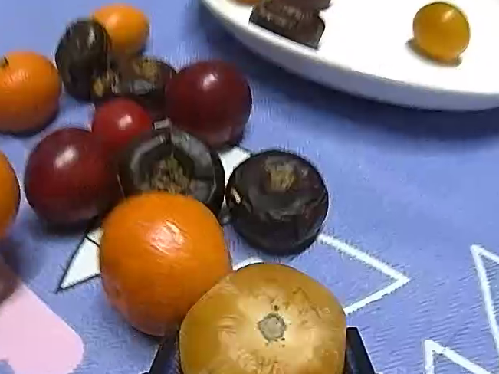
Which side of the small dark fruit @ <275, 192>, left or right in the camera view, faces away from the red tomato @ <122, 119>?
1) left
2) right
2
Which border of the image, right or left, is nearer to the dark brown wrinkled fruit @ <173, 161>?
1) left
2) right
1
Which direction, right or left as seen in the image, should the small dark fruit @ <275, 192> be nudged to get it closer to the dark brown wrinkled fruit @ <173, 161>?
1) right
2) left
2
